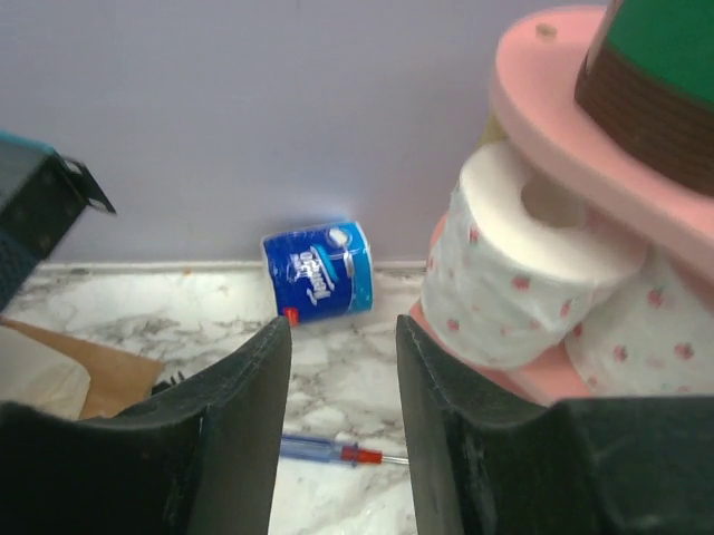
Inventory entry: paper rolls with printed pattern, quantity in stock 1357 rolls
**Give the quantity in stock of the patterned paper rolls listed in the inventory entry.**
1357 rolls

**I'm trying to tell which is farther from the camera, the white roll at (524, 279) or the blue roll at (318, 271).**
The blue roll is more distant.

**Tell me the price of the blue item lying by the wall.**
Can't tell from the photo.

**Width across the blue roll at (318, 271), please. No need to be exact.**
Looks like 107 mm.

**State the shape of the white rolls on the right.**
They are cylindrical, and the upper one shows a hole through its middle.

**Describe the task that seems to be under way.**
A gripper seems to be reaching toward items on a marbled surface, perhaps to pick one up.

